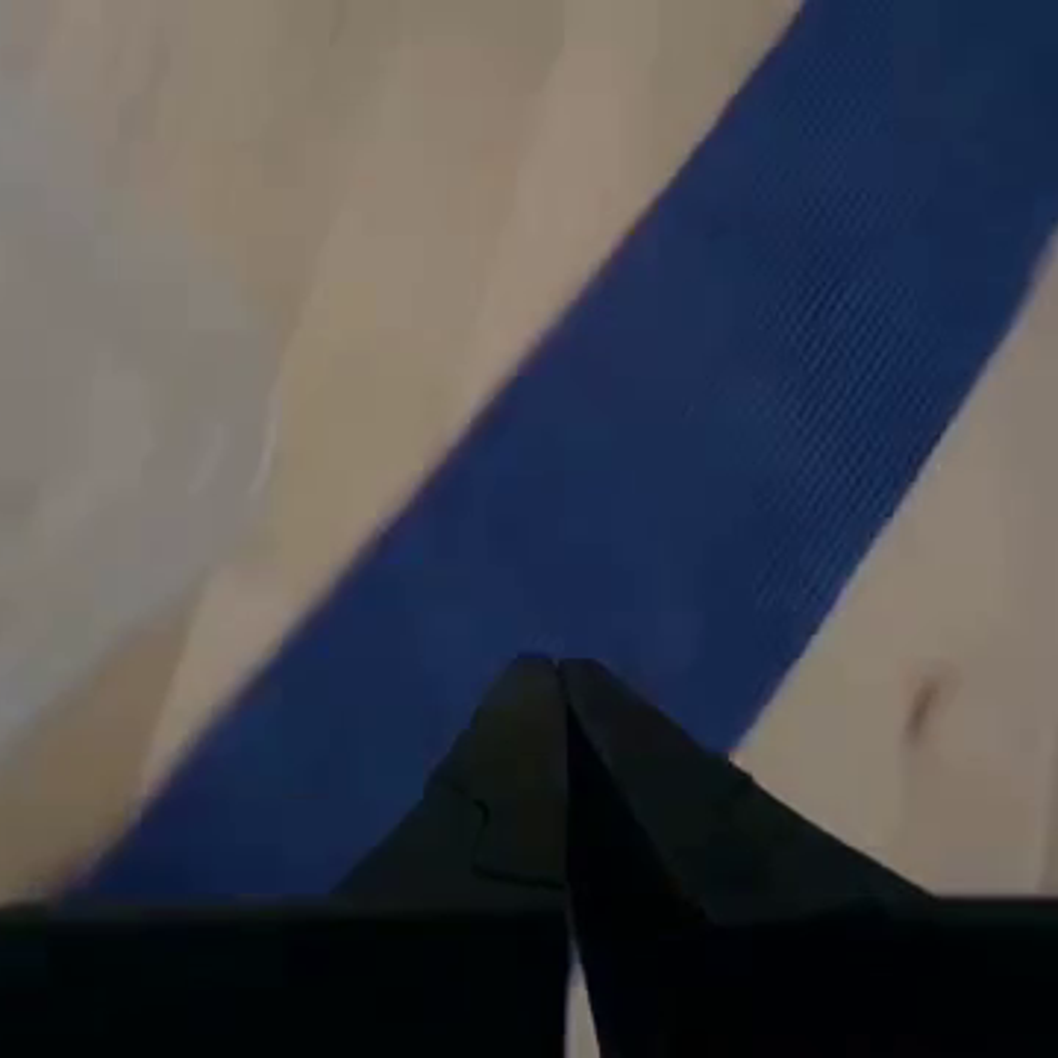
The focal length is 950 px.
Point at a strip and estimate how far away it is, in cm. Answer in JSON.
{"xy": [824, 442], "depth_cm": 24.0}
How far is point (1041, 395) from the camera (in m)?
0.252
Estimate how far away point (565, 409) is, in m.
0.233
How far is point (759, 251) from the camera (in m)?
0.245
